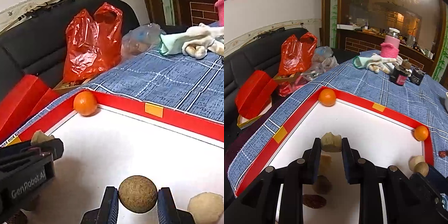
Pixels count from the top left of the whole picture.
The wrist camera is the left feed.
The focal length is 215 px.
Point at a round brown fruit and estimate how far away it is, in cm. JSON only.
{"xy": [137, 194], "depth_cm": 11.6}
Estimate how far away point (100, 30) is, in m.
0.78
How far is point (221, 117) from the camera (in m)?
0.26
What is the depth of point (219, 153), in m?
0.21
